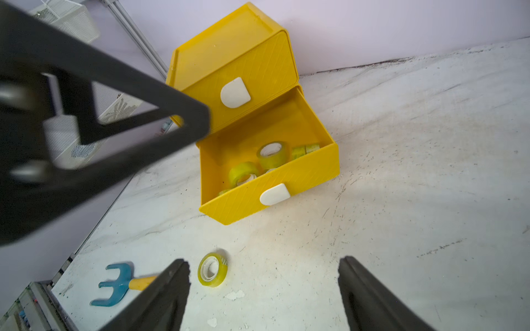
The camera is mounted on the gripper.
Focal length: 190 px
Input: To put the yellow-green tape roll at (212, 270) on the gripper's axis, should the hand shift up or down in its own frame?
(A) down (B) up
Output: (A)
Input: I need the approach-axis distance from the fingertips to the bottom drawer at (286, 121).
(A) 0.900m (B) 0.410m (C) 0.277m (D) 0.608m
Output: (C)
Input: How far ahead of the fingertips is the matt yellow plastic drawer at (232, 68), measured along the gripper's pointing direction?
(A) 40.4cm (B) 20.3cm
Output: (B)
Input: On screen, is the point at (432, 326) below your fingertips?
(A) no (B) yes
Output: (B)
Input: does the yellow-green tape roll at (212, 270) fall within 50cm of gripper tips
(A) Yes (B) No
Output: (A)
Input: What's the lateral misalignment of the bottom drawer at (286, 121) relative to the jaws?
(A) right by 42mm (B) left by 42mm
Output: (A)
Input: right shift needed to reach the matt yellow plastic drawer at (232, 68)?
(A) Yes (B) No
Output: (B)
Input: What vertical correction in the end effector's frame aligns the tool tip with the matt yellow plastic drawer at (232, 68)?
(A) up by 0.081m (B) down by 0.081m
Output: (A)
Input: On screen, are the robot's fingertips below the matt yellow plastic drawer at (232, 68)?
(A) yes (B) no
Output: (A)
